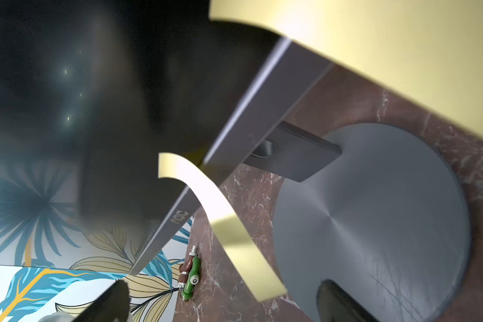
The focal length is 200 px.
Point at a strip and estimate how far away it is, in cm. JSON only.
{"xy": [254, 269], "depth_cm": 8.3}
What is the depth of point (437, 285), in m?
0.14
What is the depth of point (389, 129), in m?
0.19
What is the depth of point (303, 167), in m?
0.25
